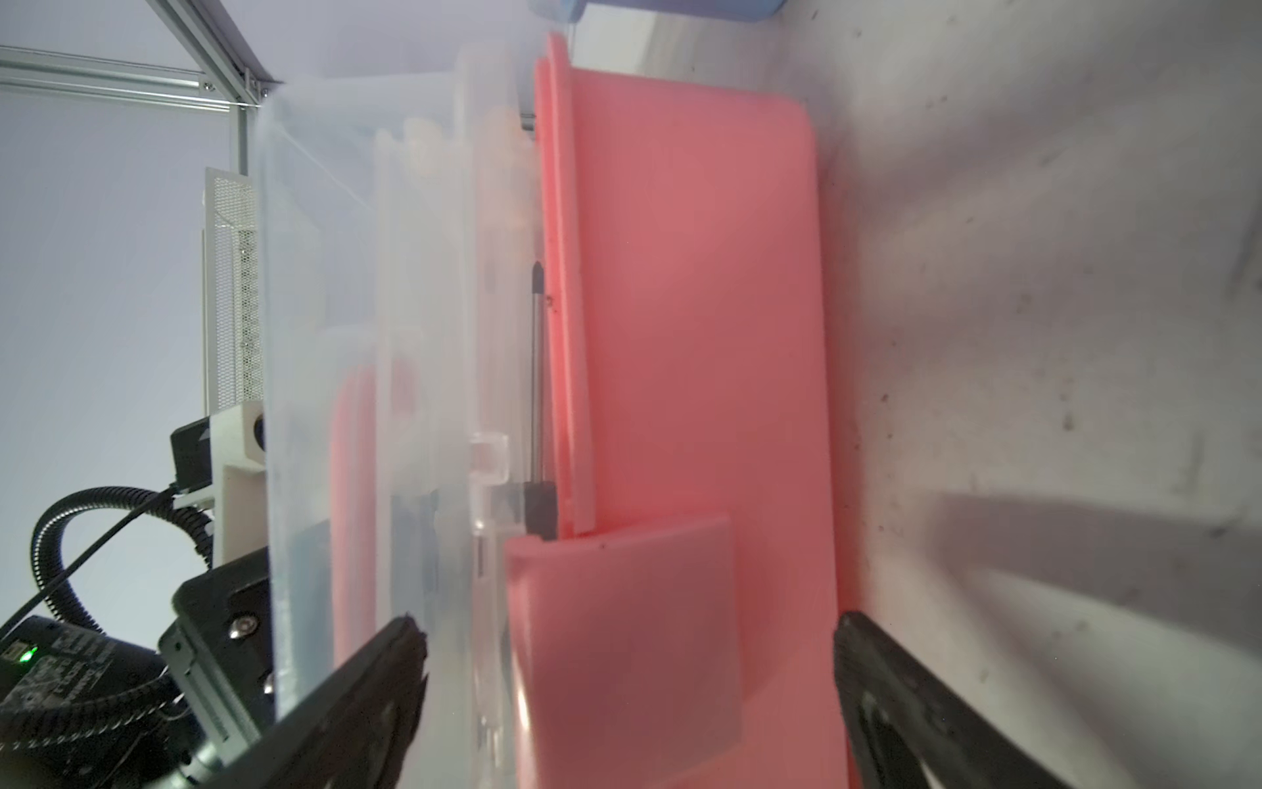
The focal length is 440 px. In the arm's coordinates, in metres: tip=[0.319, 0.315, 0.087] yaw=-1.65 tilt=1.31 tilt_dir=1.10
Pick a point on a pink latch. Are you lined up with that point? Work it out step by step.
Pink latch: at (622, 656)
Going straight down, the gripper lands at: (680, 631)
Error right in the picture ≈ 0.005 m (measured in the arm's xy plane; from this camera angle, the point appears left of the landing spot)
Error up in the picture ≈ 0.000 m
Picture right, in the arm's axes = (cos(yaw), sin(yaw)) = (cos(-1.65), sin(-1.65)) = (-0.079, -0.997)
Picture up, in the arm's axes = (-sin(yaw), cos(yaw)) = (0.997, -0.079)
Move = error right · picture right + error up · picture up = 0.005 · (-0.079, -0.997) + 0.000 · (0.997, -0.079) = (0.000, -0.005) m
Target = tip + move = (0.319, 0.315) + (0.000, -0.005) = (0.319, 0.310) m
Length of the move = √(0.000² + (-0.005)²) = 0.005 m
Lined up (within 0.02 m)? 0.005 < 0.02, so yes
